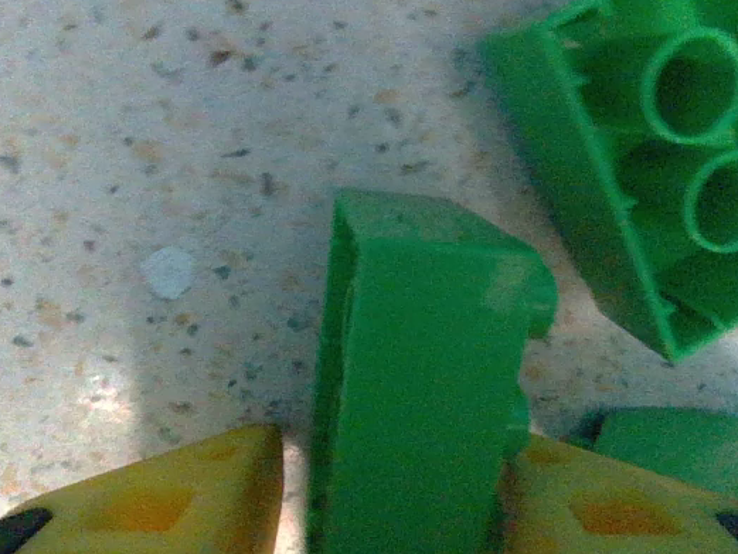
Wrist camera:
(1) How far off is the point at 369,342 from whoever took this picture in cm? No need to be exact. Return JSON.
Solution: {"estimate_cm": 5}
(2) I'd like the distance from the camera to the point at 707,252. [cm] No need to be exact. Return JSON.
Solution: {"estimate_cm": 8}
(3) Which one is closer to the lens, the upright green lego at 415,397 or the point at 446,27, in this image? Return JSON.
Solution: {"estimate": "upright green lego at 415,397"}
(4) distance camera the point at 333,523
[cm] No need to be exact. Return JSON.
Solution: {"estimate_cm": 6}
(5) Is the point at 570,439 further away from the camera than the point at 152,116? Return JSON.
Solution: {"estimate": true}
(6) Estimate, in the real 3D scene, the distance from the upright green lego at 415,397 to the point at 152,116. [cm] No need to be exact. Return JSON.
Solution: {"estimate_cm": 5}
(7) Is the point at 186,196 in excess of 3.5 centimeters from the lens? Return JSON.
Solution: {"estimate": true}
